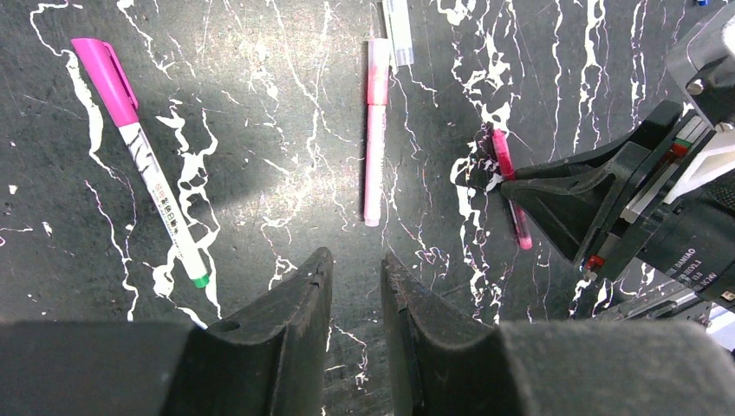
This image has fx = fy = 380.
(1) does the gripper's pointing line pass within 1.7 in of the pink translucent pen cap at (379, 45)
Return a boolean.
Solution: True
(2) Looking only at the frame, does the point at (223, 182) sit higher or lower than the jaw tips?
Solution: Higher
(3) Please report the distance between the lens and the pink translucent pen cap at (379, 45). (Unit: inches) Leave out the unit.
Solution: 9.0
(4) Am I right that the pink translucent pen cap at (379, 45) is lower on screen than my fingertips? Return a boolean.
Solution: False
